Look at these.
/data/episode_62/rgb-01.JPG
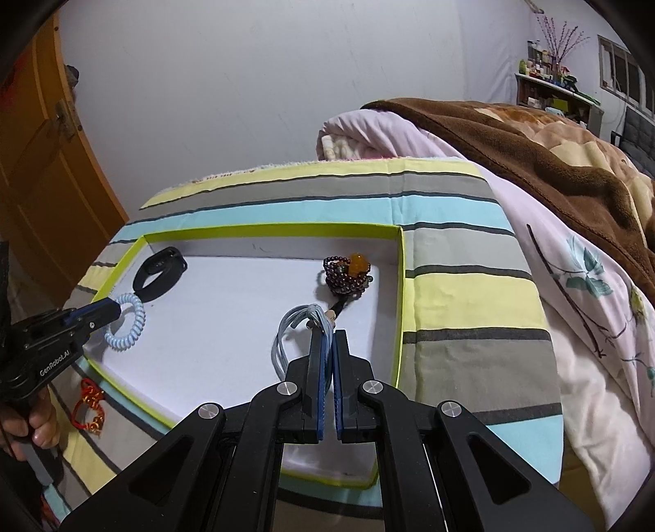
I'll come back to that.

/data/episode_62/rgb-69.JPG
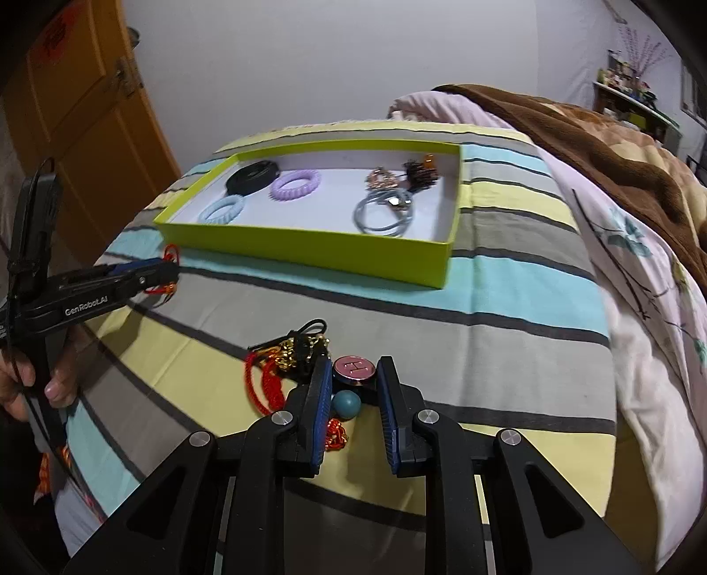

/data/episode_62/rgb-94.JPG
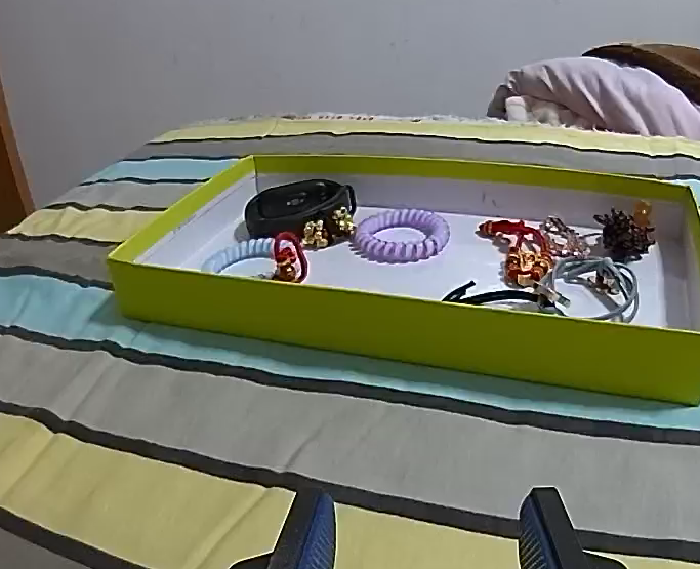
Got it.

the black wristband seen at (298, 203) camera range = 393 mm
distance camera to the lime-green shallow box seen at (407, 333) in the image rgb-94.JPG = 248 mm
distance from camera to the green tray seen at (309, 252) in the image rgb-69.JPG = 168 mm
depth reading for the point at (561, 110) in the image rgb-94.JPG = 736 mm
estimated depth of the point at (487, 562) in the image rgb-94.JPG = 171 mm
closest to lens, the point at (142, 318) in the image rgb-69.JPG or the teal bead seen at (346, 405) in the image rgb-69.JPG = The teal bead seen at (346, 405) in the image rgb-69.JPG
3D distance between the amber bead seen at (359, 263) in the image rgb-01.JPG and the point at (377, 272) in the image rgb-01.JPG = 29 mm
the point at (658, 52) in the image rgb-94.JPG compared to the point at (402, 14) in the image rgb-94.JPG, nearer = The point at (658, 52) in the image rgb-94.JPG
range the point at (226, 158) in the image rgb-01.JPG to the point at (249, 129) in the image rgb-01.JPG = 186 mm
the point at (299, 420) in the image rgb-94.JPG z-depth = 236 mm
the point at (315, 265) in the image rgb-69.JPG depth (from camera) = 177 mm
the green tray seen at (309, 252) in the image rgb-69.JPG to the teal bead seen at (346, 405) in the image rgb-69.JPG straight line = 97 mm
